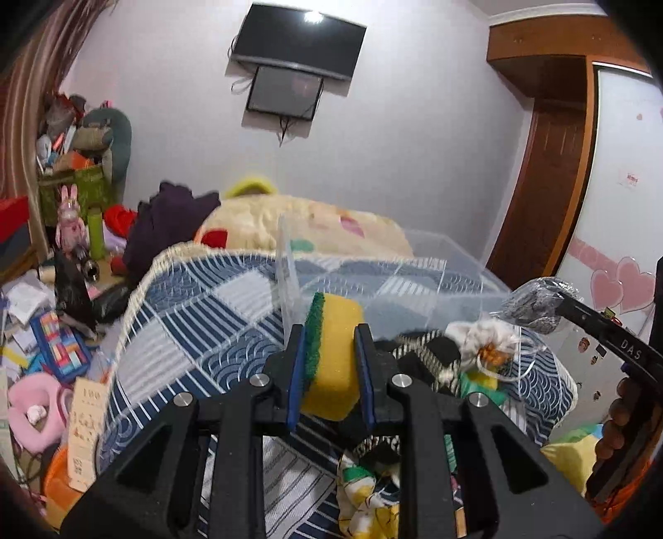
Give the 3D distance separating the quilt near <199, 332> and the bin near <414, 274>. Somewhere around 12.6 in.
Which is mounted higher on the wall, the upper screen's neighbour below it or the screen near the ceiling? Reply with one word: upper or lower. Upper
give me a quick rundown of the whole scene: A gripper is holding a sponge in front of a bed with a blue patterned cover, with a clear plastic box and some crumpled cloth items on it. The left side is cluttered with toys, bags and other odds and ends. Two dark screens hang on the pale wall at the back, and there's a brown door and a white panel with hearts on the right.
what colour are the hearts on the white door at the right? The hearts are pink.
